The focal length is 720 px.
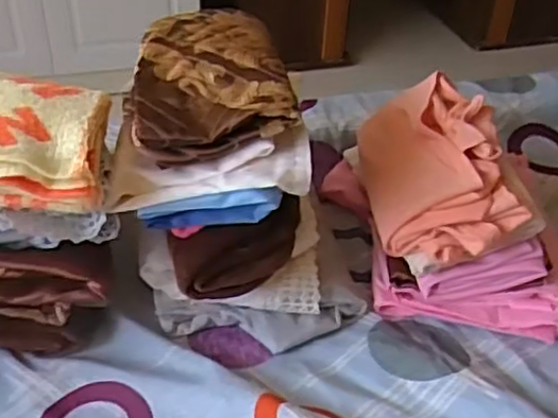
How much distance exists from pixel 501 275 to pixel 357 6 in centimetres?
161.1

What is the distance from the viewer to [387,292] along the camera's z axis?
721 millimetres

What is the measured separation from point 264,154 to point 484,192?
21.6cm

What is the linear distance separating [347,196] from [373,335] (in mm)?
197

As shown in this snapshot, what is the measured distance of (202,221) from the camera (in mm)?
626

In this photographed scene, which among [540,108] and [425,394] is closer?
[425,394]

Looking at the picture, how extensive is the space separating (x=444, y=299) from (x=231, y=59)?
31.5cm

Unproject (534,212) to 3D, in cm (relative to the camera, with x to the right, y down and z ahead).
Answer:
(24.0, 0.4, 67.2)

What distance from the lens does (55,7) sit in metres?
1.592

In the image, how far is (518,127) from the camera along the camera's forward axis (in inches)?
37.58

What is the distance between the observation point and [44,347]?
0.668 m

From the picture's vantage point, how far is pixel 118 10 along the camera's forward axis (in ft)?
5.371

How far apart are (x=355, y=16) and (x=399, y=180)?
5.105 feet

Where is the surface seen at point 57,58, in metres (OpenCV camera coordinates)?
(-0.504, -0.343, 1.659)

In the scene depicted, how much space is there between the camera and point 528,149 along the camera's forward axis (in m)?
0.948

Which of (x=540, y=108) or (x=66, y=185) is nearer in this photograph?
(x=66, y=185)

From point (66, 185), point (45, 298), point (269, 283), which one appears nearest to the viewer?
point (66, 185)

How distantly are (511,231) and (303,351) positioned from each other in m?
0.228

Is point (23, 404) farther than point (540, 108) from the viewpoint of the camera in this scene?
No

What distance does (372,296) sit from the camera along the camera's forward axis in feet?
2.419

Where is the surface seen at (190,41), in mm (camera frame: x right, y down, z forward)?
(-81, -153, 661)

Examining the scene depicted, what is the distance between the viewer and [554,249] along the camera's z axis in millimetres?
739

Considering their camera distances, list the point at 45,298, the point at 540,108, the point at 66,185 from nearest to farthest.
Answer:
the point at 66,185
the point at 45,298
the point at 540,108
